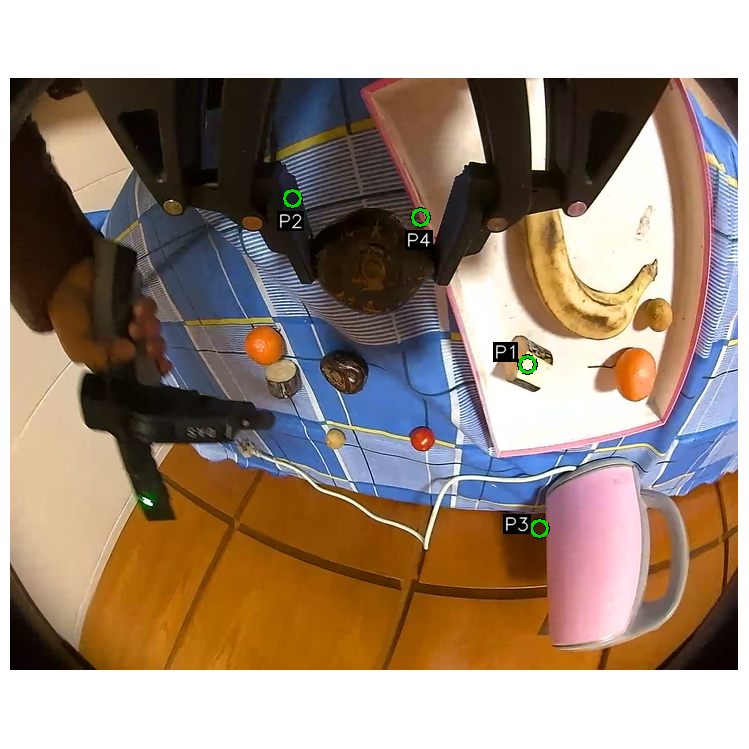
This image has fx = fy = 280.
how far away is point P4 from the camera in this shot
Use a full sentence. The estimated depth of point P4 from the camera is 0.130 m.
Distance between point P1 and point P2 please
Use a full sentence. The Euclidean distance from point P1 to point P2 measures 0.164 m.
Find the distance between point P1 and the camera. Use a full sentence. The picture puts point P1 at a depth of 0.165 m.
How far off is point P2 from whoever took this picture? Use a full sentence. From where the picture was taken, point P2 is about 0.075 m away.
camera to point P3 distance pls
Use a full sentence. The camera sees point P3 at a depth of 0.355 m.
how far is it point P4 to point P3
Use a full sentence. The distance from point P4 to point P3 is 0.512 m.
